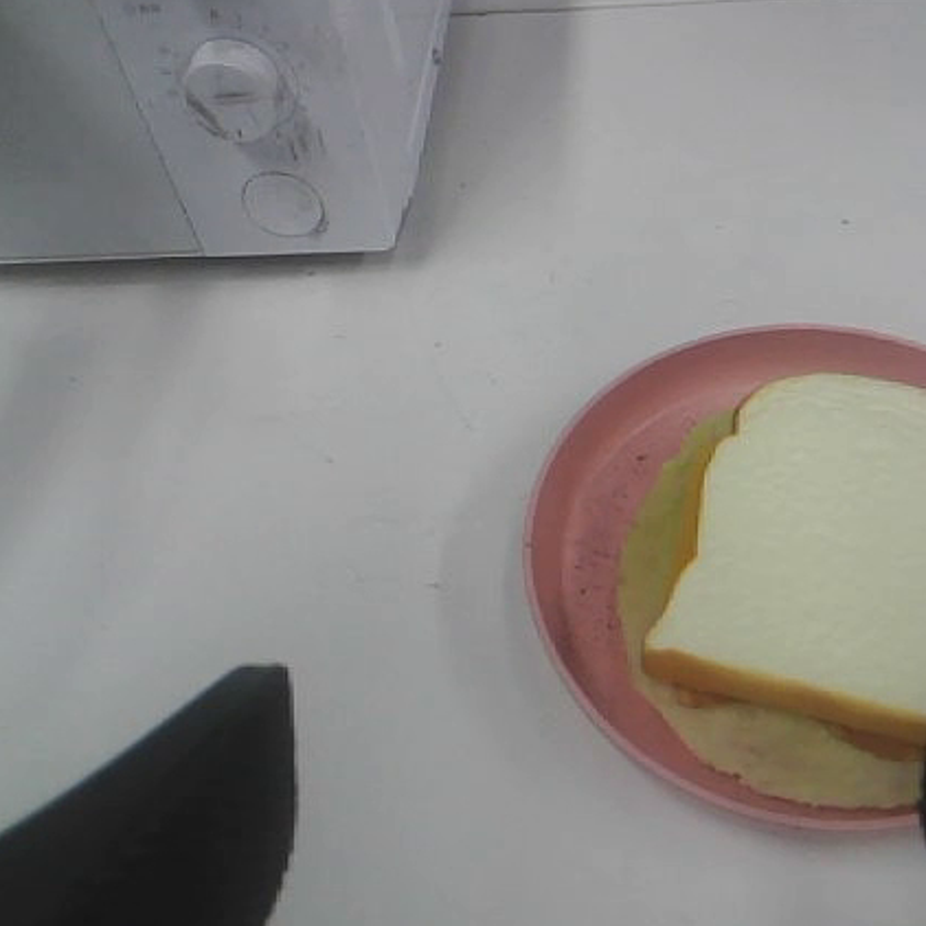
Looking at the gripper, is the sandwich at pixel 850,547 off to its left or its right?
right

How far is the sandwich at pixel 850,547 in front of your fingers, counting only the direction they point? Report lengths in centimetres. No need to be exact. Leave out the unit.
22

